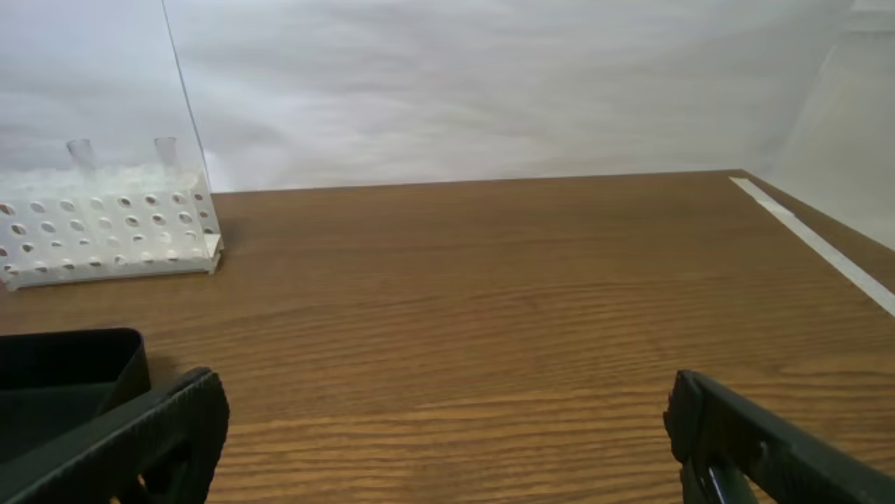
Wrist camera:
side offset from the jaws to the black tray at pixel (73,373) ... 10 inches to the left
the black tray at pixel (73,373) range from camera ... 12 inches
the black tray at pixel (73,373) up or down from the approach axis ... down
